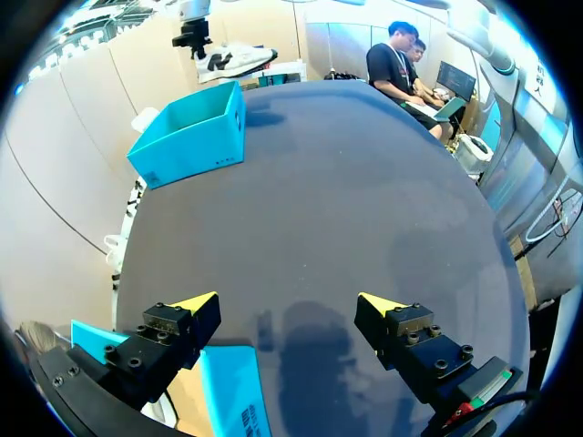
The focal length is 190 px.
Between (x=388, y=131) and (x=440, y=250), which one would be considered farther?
(x=388, y=131)

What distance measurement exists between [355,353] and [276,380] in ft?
0.392

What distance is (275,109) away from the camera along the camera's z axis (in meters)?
0.627

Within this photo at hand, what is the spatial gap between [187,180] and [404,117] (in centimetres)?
76.6

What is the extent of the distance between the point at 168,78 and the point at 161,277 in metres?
2.619

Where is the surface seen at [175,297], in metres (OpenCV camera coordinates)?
(-0.207, 0.135, 0.286)

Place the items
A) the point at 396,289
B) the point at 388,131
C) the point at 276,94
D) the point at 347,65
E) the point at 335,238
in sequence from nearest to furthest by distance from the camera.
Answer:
the point at 396,289, the point at 335,238, the point at 388,131, the point at 276,94, the point at 347,65

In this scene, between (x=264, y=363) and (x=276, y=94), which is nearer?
(x=264, y=363)

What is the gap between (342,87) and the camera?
0.744 m

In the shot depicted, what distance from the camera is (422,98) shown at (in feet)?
3.331

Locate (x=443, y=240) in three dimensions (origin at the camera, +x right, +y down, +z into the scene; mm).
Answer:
(303, 36, 291)

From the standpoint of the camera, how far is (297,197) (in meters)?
0.380

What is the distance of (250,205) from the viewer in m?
0.381

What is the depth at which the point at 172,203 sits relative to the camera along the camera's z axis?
41.5 centimetres

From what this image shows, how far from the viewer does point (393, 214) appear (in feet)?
1.103

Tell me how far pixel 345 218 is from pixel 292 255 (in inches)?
4.62

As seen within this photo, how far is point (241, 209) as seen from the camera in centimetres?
37.8
